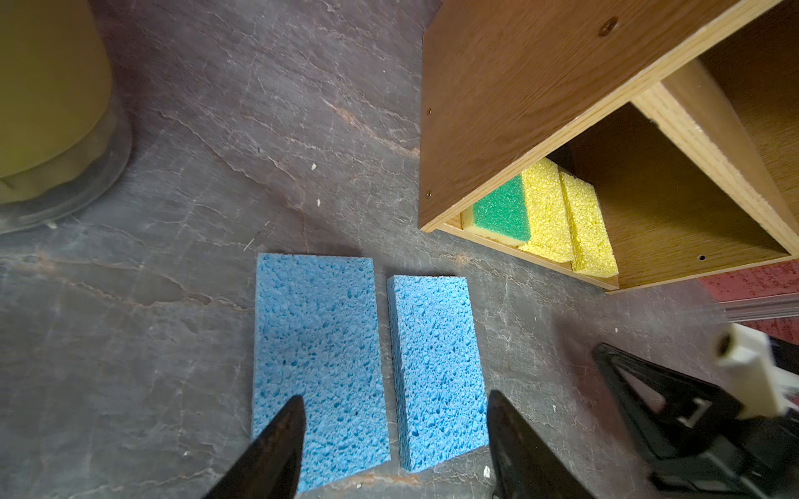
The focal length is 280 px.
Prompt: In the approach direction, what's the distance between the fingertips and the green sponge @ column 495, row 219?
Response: Still 6.9 in.

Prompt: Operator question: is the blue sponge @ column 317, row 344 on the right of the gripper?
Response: no

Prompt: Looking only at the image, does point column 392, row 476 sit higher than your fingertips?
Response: No.

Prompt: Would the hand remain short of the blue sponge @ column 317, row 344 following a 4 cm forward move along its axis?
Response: yes

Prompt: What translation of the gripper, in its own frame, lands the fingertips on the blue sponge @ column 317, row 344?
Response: Move the gripper 1.8 in to the left, 1.4 in down and 2.6 in forward.

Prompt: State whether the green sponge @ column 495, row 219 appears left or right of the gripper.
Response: That's right.

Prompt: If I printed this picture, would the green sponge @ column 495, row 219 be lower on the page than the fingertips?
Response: No.

